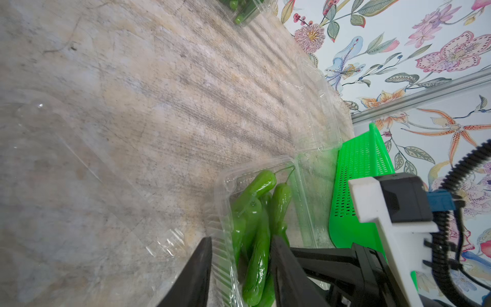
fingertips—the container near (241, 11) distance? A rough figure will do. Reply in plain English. Straight-line range from the fingertips to the container near (241, 11): 32 centimeters.
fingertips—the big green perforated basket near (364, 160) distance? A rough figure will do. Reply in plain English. Straight-line range from the fingertips to the big green perforated basket near (364, 160): 42 centimeters.
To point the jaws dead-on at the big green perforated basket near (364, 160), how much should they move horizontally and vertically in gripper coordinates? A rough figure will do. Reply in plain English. The alignment correction needed for the big green perforated basket near (364, 160) in the gripper's own frame is 28 centimeters right and 11 centimeters down.
